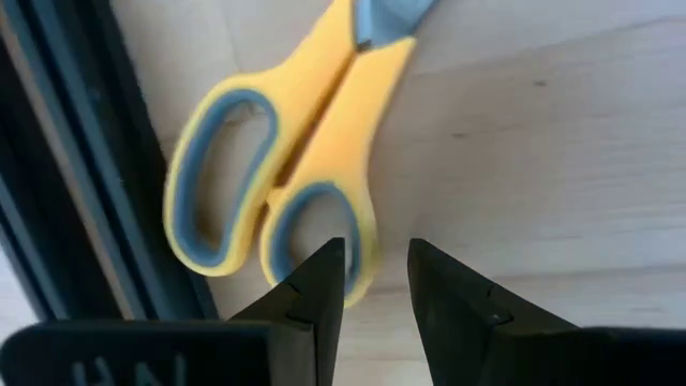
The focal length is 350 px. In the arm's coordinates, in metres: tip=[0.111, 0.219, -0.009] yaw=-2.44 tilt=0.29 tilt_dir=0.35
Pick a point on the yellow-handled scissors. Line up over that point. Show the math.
Yellow-handled scissors: at (329, 87)
Going straight down, the gripper lands at: (378, 256)
Gap right in the image ≈ -0.013 m
Gap up in the image ≈ 0.051 m
Image right, in the arm's axes = (cos(yaw), sin(yaw)) = (cos(-2.44), sin(-2.44)) = (-0.764, -0.645)
Image up, in the arm's axes = (-sin(yaw), cos(yaw)) = (0.645, -0.764)
Move = gap right × image right + gap up × image up = -0.013 × (-0.764, -0.645) + 0.051 × (0.645, -0.764) = (0.043, -0.031) m
Target = tip + move = (0.111, 0.219) + (0.043, -0.031) = (0.154, 0.188) m
Length of the move = √(0.043² + (-0.031)²) = 0.053 m
Lined up before the move (within 0.02 m)? 0.053 ≥ 0.02, so no
